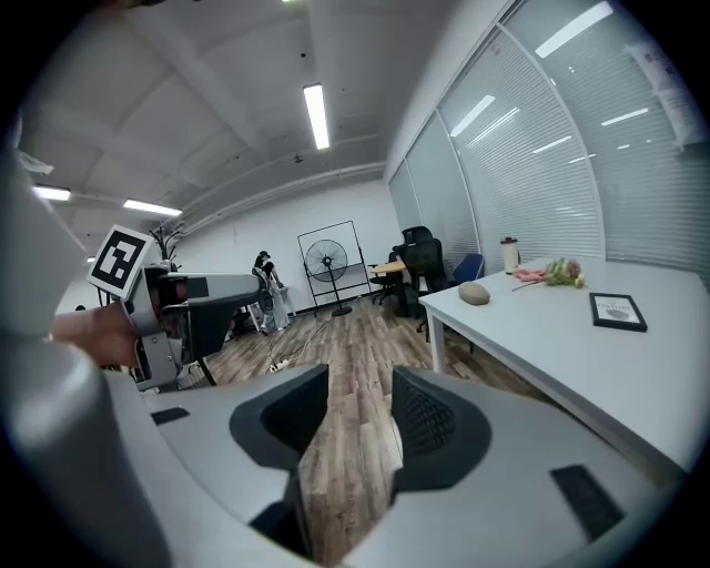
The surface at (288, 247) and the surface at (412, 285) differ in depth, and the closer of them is the surface at (412, 285).
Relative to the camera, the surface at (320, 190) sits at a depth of 3.30 metres.
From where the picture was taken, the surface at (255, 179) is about 2.99 metres away.
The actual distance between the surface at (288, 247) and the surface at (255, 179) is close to 1.77 metres.
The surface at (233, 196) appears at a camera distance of 3.04 metres.
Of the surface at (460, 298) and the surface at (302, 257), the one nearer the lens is the surface at (460, 298).
